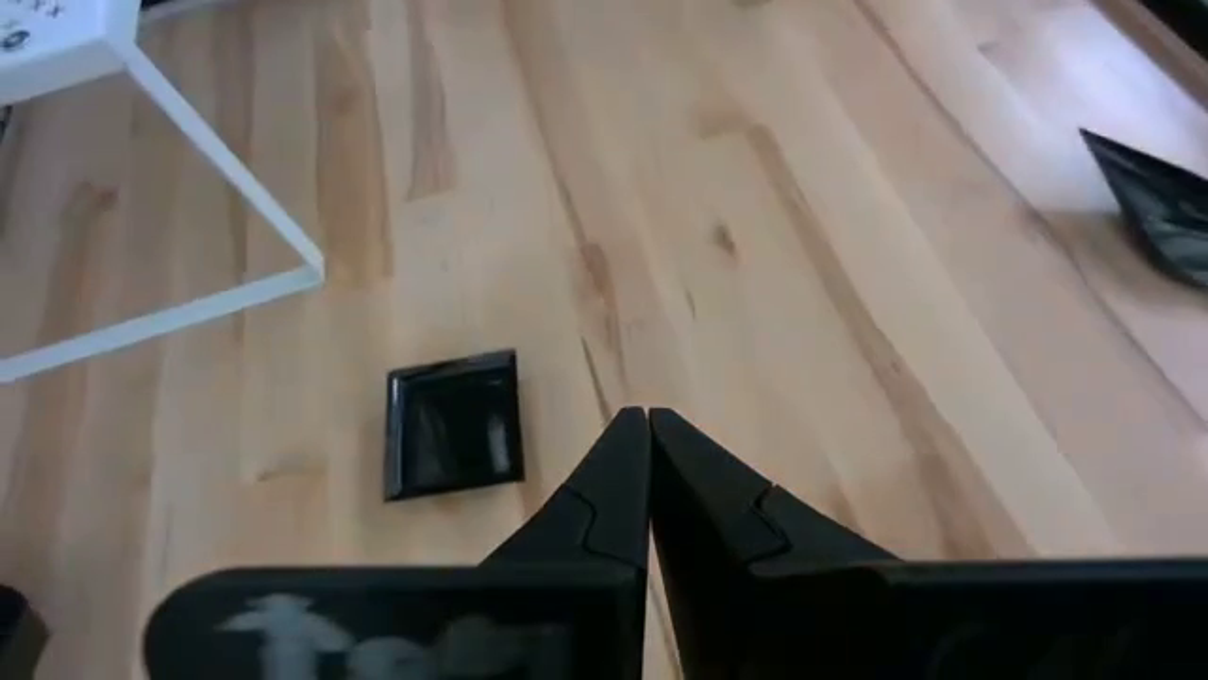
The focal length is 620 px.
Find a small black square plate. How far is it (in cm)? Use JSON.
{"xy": [455, 452], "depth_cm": 27.0}
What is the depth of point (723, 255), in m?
0.309
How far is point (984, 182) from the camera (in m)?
0.308
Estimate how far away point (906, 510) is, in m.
0.243
